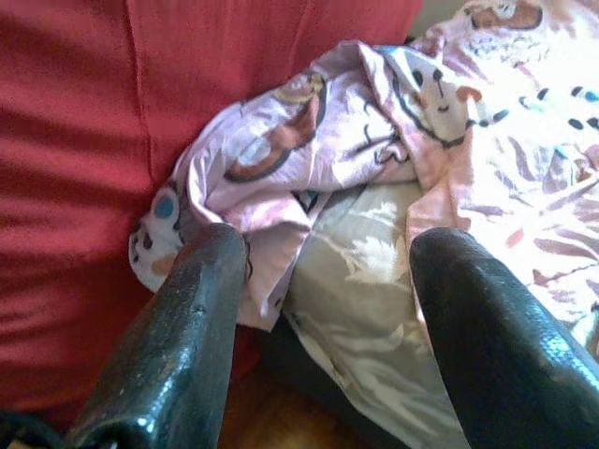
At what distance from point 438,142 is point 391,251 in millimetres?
160

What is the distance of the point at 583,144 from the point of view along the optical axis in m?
0.48

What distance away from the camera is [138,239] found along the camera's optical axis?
1.434 ft

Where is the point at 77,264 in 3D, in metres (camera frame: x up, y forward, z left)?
(-0.044, 0.402, 0.233)

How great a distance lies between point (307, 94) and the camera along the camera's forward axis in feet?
1.61

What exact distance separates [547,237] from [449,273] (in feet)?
1.33

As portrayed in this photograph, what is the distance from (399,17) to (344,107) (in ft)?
0.95

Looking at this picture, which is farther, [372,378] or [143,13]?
[372,378]

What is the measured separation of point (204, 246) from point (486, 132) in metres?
0.44

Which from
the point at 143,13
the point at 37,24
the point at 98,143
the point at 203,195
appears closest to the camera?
the point at 37,24

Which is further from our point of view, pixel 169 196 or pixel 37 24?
pixel 169 196

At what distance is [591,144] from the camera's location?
1.570ft

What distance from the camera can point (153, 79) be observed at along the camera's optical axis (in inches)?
13.85

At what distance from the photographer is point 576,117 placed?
1.949ft

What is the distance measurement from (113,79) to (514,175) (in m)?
0.43

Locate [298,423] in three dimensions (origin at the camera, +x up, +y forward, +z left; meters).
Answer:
(-0.387, 0.725, -0.003)

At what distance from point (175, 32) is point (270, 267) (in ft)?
0.84

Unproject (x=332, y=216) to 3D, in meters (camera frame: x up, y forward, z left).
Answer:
(0.007, 0.457, -0.043)

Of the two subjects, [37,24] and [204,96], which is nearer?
[37,24]

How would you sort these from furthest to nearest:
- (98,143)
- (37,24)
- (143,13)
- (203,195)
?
(203,195) → (98,143) → (143,13) → (37,24)

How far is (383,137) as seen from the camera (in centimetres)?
46.7

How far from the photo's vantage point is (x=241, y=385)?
0.77m

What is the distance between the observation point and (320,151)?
0.43 meters
